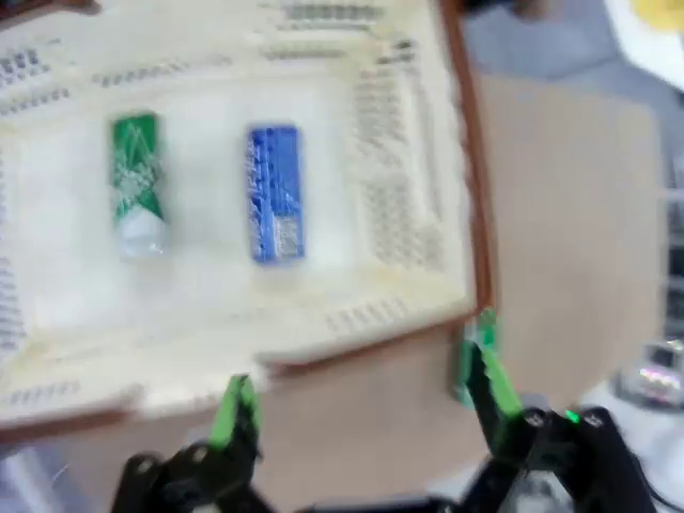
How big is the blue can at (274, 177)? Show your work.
True size: about 13.7 cm
Edges: (273, 124), (277, 264)
Apparent size = sqrt((277 - 273)^2 + (264 - 124)^2) = 140 px
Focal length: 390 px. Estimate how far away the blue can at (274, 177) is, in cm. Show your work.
Depth = focal length * true size / apparent size = 390 * 13.7 / 140 = 38.2 cm
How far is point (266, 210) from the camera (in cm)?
36.1
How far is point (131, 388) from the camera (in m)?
0.186
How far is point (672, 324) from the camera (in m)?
1.820
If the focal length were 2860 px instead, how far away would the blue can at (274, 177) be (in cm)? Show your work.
Depth = focal length * true size / apparent size = 2860 * 13.7 / 140 = 279.9 cm
